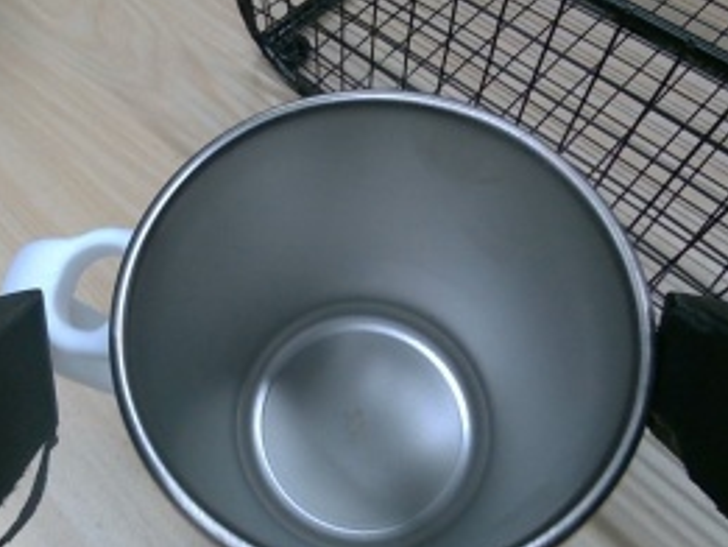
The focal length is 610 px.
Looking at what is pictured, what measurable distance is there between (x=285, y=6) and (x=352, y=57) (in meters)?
0.044

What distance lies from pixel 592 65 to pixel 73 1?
23.5 centimetres

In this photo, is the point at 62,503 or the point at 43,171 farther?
the point at 43,171

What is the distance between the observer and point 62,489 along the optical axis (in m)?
0.180

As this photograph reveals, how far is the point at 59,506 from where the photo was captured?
178 mm

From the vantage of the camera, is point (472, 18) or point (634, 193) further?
point (472, 18)

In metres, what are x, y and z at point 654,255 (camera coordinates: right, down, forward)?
(0.098, -0.006, 0.218)

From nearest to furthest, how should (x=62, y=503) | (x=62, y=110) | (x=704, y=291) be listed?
1. (x=62, y=503)
2. (x=704, y=291)
3. (x=62, y=110)

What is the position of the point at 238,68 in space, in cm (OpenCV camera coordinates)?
(-5.4, -8.8, 25.5)

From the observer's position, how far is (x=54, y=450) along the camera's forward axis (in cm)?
18.5

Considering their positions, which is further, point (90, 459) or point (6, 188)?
point (6, 188)

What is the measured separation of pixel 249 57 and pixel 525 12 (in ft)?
0.393

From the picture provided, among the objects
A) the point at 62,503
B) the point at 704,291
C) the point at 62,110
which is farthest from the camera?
the point at 62,110

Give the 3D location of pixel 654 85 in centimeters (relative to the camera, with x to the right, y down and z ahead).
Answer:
(11.2, -7.3, 24.9)

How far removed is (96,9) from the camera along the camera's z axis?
27.1 cm

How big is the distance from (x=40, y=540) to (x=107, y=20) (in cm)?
22.1

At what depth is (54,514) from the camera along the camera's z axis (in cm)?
17.7

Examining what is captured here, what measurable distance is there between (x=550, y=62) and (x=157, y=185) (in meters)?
0.165

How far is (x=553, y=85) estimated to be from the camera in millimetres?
249

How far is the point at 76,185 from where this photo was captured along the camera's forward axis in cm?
22.9

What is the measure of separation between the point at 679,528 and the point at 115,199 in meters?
0.215

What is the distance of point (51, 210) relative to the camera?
22.4 centimetres

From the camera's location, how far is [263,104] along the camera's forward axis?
247 mm
